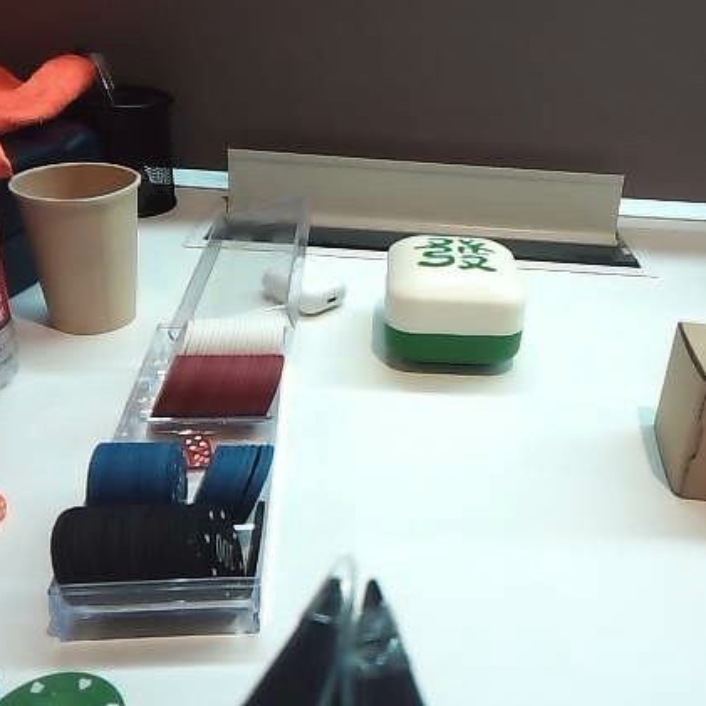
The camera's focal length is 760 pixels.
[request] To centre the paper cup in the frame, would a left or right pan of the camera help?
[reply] Left.
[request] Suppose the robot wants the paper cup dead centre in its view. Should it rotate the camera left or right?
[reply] Left.
